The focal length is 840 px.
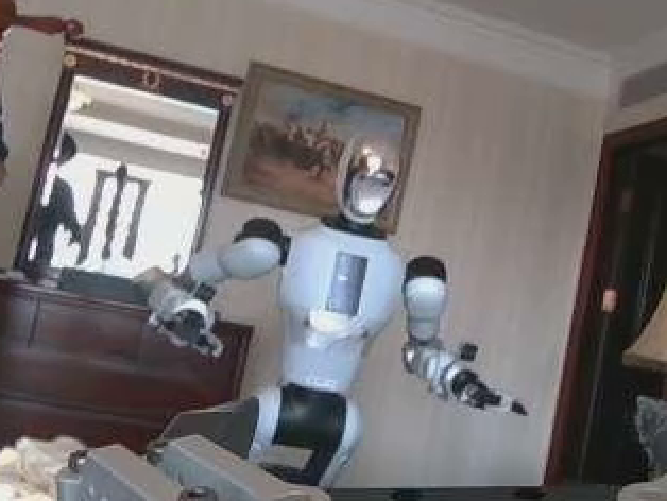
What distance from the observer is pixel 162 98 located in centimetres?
361.3

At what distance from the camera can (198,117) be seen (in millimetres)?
3644

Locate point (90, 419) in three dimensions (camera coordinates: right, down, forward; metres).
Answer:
(-0.871, 0.607, 3.123)

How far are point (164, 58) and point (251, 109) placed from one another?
16.68 inches

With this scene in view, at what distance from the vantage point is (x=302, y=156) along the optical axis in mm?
3776

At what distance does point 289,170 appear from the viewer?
12.333ft

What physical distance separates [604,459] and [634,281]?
2.813ft

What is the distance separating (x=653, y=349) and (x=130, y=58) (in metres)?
2.386

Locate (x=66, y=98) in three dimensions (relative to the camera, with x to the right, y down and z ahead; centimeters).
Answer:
(-108.8, -62.7, 352.0)

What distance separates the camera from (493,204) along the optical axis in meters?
3.981

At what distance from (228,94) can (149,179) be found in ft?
1.635

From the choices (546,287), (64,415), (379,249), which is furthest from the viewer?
(546,287)

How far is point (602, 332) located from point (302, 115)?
1742mm

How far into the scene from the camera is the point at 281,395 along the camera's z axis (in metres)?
2.024

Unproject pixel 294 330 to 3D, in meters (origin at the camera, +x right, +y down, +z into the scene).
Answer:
(-0.088, 0.185, 1.978)

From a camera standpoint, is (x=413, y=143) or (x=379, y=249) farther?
(x=413, y=143)

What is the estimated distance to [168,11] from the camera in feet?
12.085

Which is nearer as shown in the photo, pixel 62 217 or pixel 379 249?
pixel 379 249

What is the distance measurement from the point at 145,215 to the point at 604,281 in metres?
2.144

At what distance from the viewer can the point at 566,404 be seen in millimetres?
3930

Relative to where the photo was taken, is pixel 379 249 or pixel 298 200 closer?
pixel 379 249

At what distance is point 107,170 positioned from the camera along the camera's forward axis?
3.565 metres

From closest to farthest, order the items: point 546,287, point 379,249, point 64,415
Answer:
point 379,249
point 64,415
point 546,287
